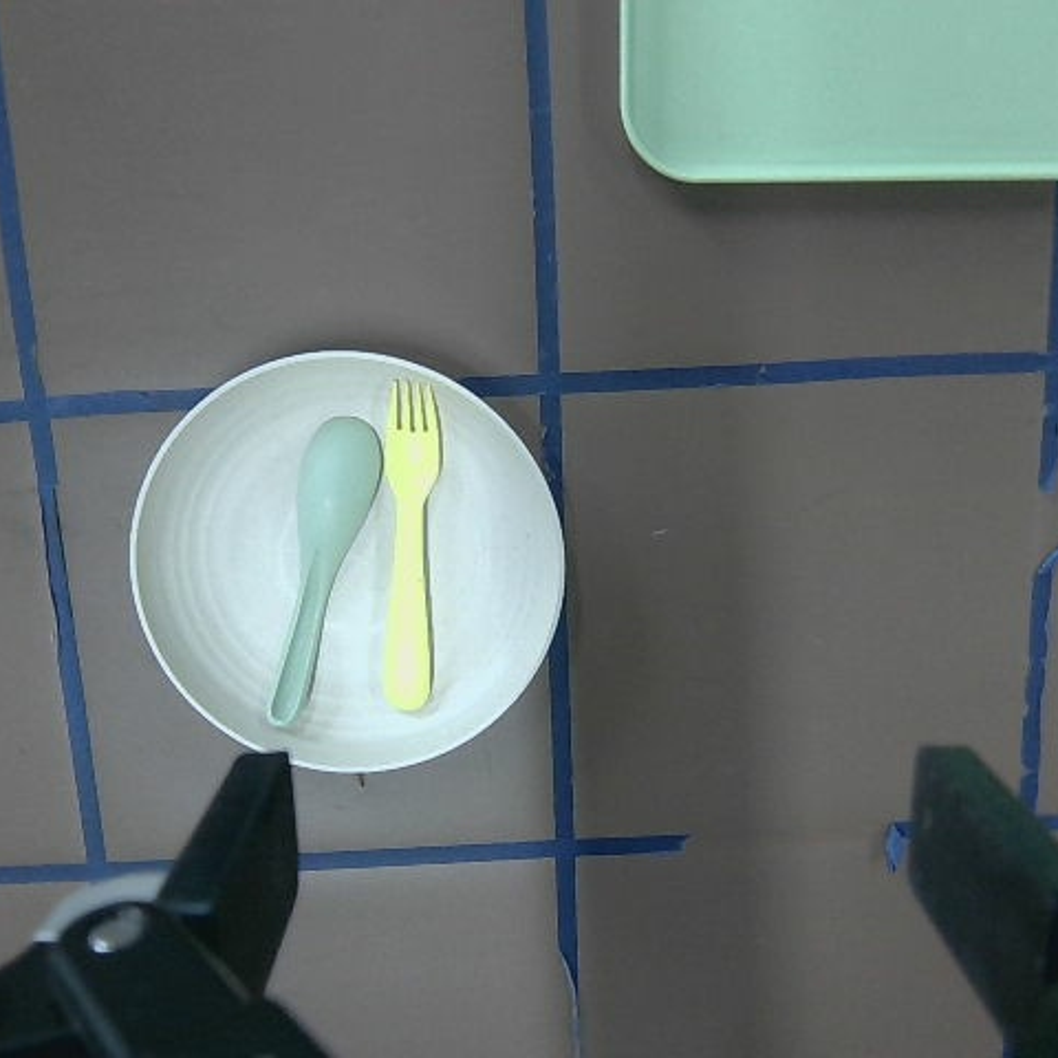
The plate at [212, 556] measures 19.8 cm across.
